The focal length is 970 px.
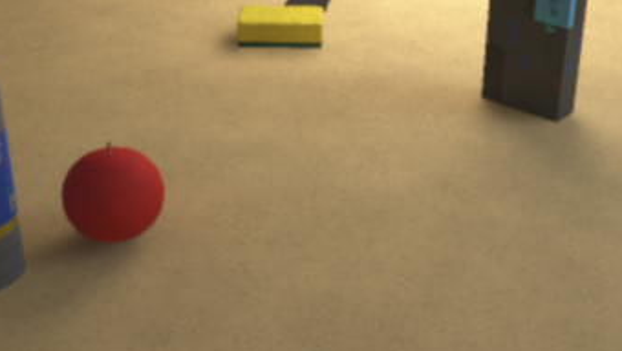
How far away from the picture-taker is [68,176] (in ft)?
2.422

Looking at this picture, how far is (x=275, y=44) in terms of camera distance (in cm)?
112.4

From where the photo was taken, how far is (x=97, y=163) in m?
0.731

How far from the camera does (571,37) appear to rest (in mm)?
910

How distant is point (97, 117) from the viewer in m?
0.959

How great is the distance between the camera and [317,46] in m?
1.124

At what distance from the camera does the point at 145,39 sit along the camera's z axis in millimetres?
1149

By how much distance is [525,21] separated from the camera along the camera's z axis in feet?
3.043

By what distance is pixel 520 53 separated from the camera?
94.6cm
